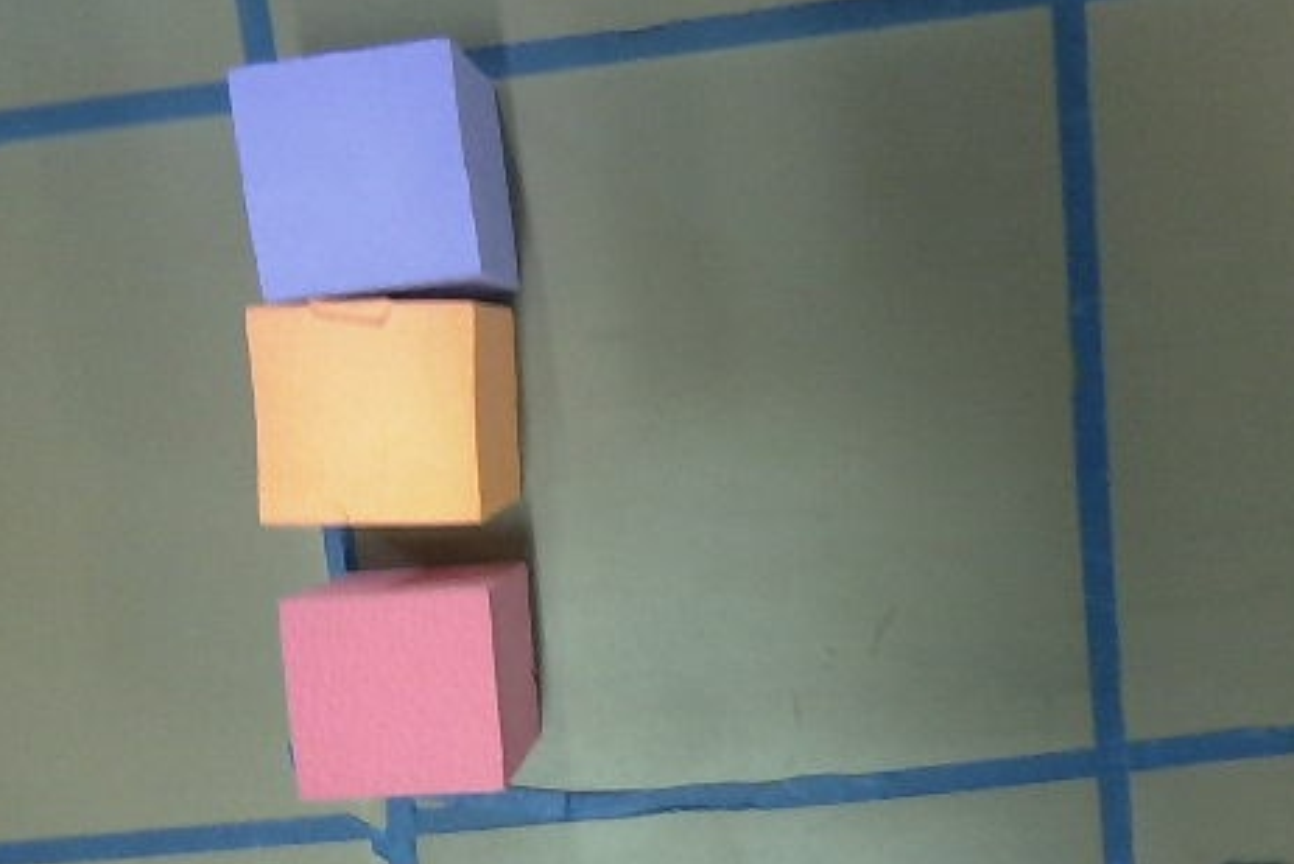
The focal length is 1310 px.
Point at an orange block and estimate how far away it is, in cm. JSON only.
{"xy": [384, 395], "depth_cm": 34.7}
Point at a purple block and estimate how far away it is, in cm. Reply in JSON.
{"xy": [373, 149], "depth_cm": 33.3}
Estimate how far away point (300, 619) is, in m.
0.359
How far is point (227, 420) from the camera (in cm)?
41.2
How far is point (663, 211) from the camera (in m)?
0.394
